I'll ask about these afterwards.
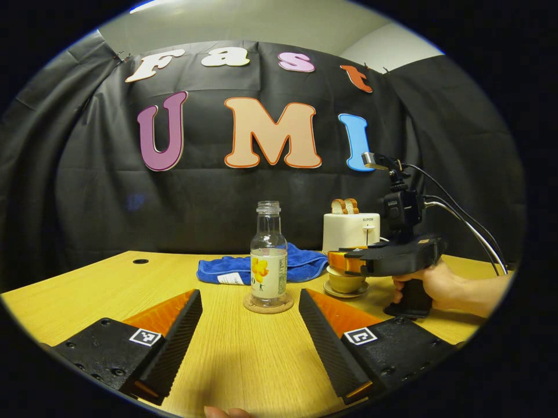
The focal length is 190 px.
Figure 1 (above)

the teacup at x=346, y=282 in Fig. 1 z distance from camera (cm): 29.4
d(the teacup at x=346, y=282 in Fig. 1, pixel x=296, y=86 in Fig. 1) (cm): 76.6
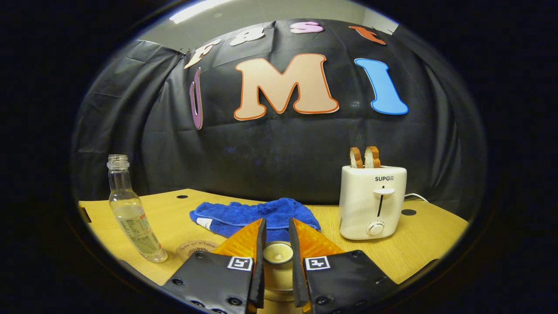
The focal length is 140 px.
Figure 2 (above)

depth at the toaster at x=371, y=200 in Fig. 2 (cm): 19.5
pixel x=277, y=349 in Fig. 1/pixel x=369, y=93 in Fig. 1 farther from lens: pixel x=369, y=93 in Fig. 1
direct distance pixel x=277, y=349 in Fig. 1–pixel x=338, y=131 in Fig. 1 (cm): 76.6
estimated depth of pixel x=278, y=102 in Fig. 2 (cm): 45.0
